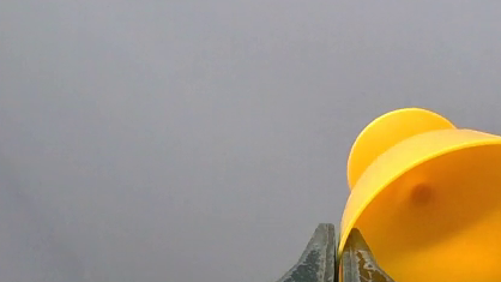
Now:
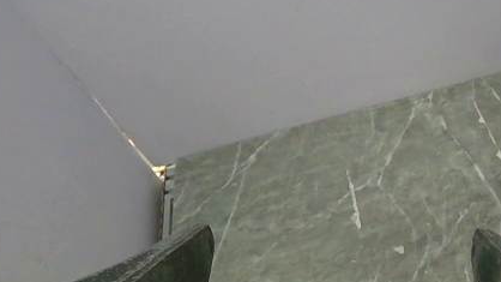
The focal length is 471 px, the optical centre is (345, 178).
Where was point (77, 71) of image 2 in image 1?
[70, 252]
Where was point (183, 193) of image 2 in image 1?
out of view
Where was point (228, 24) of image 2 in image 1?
[204, 208]
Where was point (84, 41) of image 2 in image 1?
[80, 227]
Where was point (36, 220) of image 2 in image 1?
out of view
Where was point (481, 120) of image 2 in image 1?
hidden
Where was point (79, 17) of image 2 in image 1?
[79, 209]
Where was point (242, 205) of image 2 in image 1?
out of view
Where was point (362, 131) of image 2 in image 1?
out of view
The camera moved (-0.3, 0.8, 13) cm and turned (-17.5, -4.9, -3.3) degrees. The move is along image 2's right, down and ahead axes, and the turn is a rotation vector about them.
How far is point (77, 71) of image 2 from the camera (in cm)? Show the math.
Same point in image 1: (70, 252)
Lens distortion: small
With the camera's turn undone = (70, 252) rotated by (17.5, 4.9, 3.3) degrees = (121, 93)
Disparity in x = 121 - 77 = 44 px
Pixels from centre = 121 - 345 = -224 px
Depth = (focal length × move right - pixels from centre × move ahead) / disparity = (471 × (-0.3) - (-224) × 13) / 44 = (-141.3 - (-2912)) / 44 = 2770.7 / 44 = 63.0 cm
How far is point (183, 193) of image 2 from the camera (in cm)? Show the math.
Same point in image 1: out of view, so can't triangulate
Depth ≈ 74.4 cm
